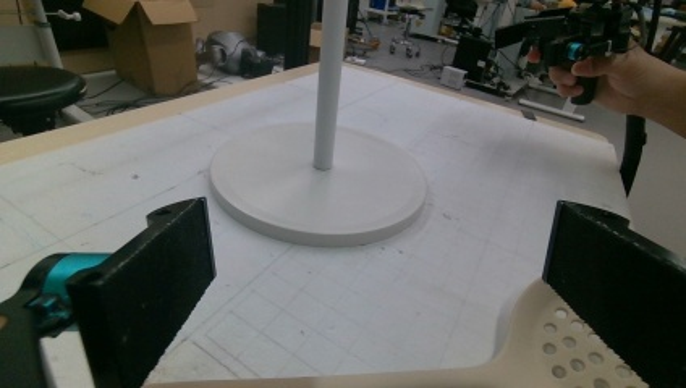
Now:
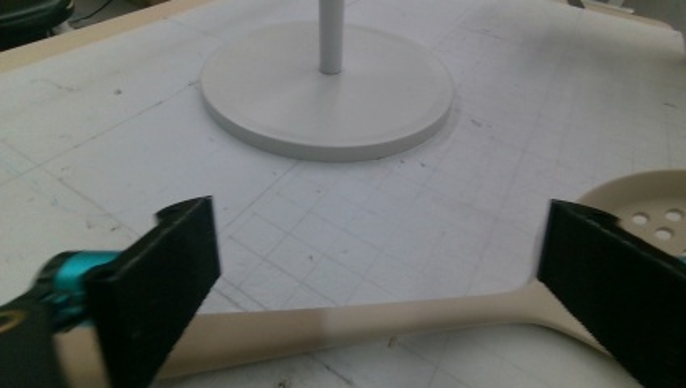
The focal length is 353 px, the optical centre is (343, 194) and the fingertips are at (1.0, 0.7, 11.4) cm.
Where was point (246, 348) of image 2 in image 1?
out of view
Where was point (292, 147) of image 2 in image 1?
[287, 232]
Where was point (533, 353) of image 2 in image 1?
out of view
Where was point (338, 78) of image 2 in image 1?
[329, 173]
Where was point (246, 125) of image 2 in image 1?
[248, 211]
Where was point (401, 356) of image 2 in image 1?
out of view
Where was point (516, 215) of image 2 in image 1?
[481, 299]
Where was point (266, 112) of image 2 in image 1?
[266, 200]
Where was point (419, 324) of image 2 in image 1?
out of view
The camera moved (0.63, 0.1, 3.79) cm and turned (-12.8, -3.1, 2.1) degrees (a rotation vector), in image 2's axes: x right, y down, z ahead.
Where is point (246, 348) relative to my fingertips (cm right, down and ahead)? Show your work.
In image 1: out of view, so can't triangulate
Depth ≈ 14.3 cm
Right of the camera = (x - centre x) × depth / focal length = (246 - 343) × 14.3 / 353 = -3.9 cm
Down from the camera = (y - centre y) × depth / focal length = (348 - 194) × 14.3 / 353 = 6.2 cm
From the fingertips = (right, down, depth) - fingertips = (-3.9, 6.2, 14.3) - (1.0, 0.7, 11.4) = (-4.9, 5.5, 2.9) cm
Between the fingers? no
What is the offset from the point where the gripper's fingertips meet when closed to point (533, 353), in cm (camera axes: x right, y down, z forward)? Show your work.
In image 1: out of view, so can't triangulate
Depth ≈ 16.0 cm
Right of the camera = (x - centre x) × depth / focal length = (533 - 343) × 16.0 / 353 = 8.6 cm
Down from the camera = (y - centre y) × depth / focal length = (353 - 194) × 16.0 / 353 = 7.2 cm
From the fingertips = (right, down, depth) - fingertips = (8.6, 7.2, 16.0) - (1.0, 0.7, 11.4) = (7.6, 6.5, 4.6) cm
Between the fingers? no
